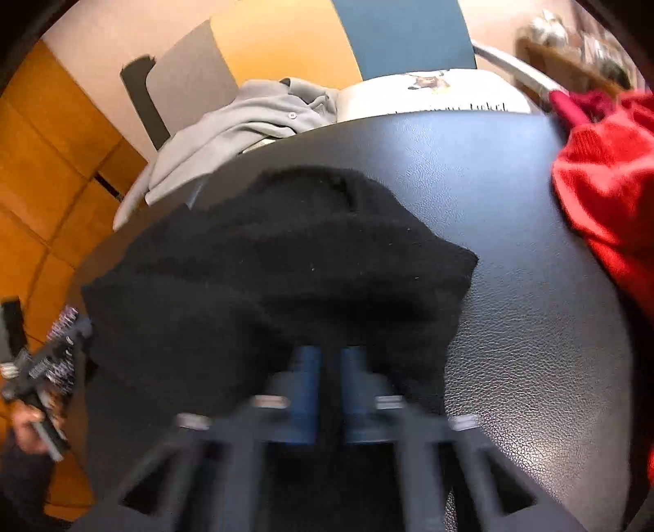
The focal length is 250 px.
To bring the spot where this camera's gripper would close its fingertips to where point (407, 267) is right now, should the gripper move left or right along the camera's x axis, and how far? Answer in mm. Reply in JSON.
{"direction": "right", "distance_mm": 45}

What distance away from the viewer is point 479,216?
162 mm

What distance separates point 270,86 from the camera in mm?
544

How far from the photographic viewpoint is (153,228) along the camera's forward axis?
0.285 m

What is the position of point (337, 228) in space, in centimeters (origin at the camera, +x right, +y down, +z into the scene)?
(0.7, -3.8, 16.3)

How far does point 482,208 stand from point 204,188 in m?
0.361

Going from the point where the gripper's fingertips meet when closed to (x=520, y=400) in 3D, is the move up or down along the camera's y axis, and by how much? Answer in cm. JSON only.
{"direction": "down", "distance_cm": 2.9}

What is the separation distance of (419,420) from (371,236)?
4.44 inches

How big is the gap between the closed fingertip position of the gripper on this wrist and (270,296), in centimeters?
5.8

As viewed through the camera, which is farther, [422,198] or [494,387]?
[422,198]

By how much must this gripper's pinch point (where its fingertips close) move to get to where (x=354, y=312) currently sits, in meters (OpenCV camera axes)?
(0.015, -0.022, 0.013)

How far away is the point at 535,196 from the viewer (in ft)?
0.492

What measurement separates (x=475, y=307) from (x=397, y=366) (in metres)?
0.064

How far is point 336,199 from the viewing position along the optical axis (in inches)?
7.79

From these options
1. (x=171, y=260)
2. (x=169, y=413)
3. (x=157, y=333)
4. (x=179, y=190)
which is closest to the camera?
(x=169, y=413)

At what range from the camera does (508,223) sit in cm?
15.1

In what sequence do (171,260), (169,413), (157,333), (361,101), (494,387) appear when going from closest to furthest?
1. (494,387)
2. (169,413)
3. (157,333)
4. (171,260)
5. (361,101)

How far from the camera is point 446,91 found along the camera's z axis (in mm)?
377

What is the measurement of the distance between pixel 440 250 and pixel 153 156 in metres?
1.650

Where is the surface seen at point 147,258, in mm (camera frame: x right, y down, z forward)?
(-212, -32, 242)

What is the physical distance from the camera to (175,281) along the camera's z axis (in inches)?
7.93

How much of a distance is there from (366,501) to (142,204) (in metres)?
0.952

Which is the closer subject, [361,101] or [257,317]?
[257,317]

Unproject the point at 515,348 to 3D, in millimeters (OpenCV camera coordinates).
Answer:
(113, 37, 117)

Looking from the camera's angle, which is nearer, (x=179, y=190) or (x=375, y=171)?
(x=375, y=171)

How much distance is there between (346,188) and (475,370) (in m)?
0.162

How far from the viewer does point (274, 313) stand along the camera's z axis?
0.512ft
